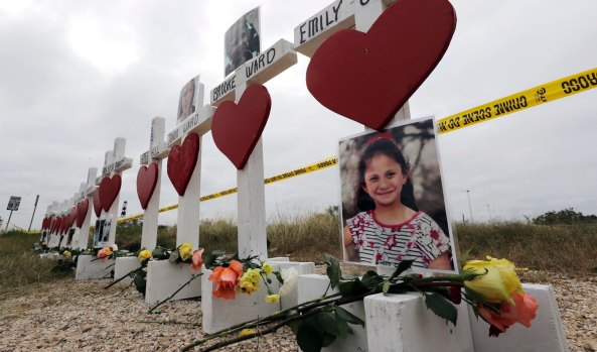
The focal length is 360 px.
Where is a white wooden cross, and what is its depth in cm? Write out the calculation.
Position in the image: (255, 160)
Edges: (245, 257), (263, 51)
Apparent span = sqrt((263 - 245)^2 + (257 - 51)^2) = 207 px
True span ≈ 64.2 cm
Depth = focal length * true span / apparent span = 360 * 64.2 / 207 = 111.7 cm
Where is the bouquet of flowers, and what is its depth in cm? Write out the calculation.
Position in the image: (337, 321)
Edges: (183, 348), (531, 297)
Apparent span = sqrt((531 - 183)^2 + (348 - 297)^2) = 352 px
True span ≈ 56.6 cm
Depth = focal length * true span / apparent span = 360 * 56.6 / 352 = 57.9 cm
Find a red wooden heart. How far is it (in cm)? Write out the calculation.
Position in the image: (241, 124)
Edges: (226, 155), (260, 85)
Apparent span = sqrt((260 - 226)^2 + (155 - 85)^2) = 78 px
True span ≈ 24.7 cm
Depth = focal length * true span / apparent span = 360 * 24.7 / 78 = 114.0 cm
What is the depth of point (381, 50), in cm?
73.7
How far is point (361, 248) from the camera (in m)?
0.718
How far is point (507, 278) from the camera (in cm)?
49.2
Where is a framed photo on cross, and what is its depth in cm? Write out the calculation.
Position in the image: (395, 199)
Edges: (385, 130), (415, 269)
Apparent span = sqrt((415 - 385)^2 + (269 - 130)^2) = 142 px
True span ≈ 27.3 cm
Depth = focal length * true span / apparent span = 360 * 27.3 / 142 = 69.2 cm
